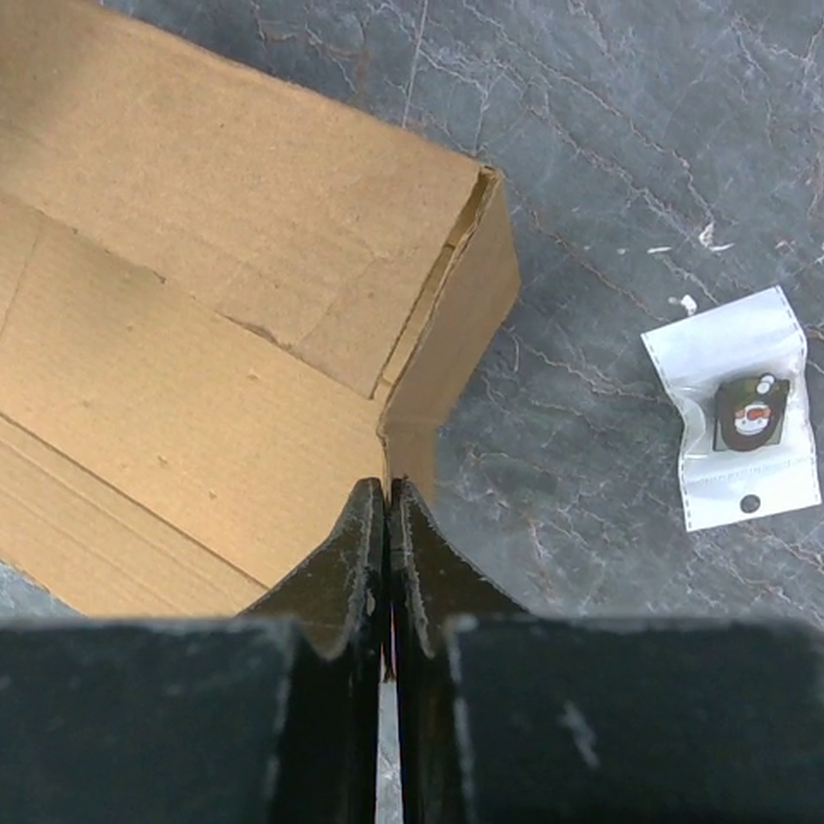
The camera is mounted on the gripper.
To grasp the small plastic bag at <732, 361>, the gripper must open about 1.7 in.
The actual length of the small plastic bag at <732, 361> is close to 3.3 in.
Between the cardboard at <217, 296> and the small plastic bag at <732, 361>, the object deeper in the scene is the small plastic bag.
